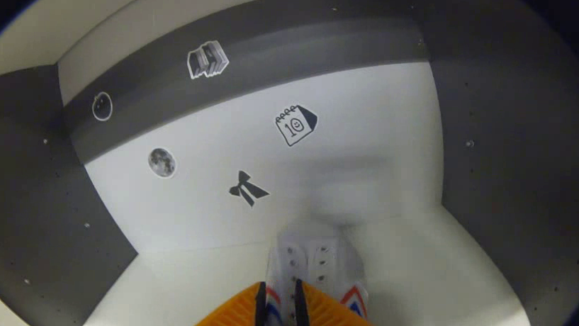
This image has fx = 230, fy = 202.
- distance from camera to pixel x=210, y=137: 0.24 m
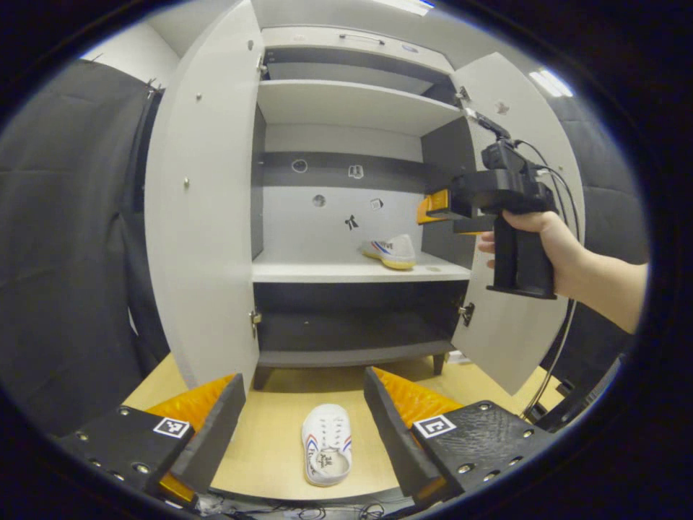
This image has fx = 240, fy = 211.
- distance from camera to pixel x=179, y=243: 0.15 m
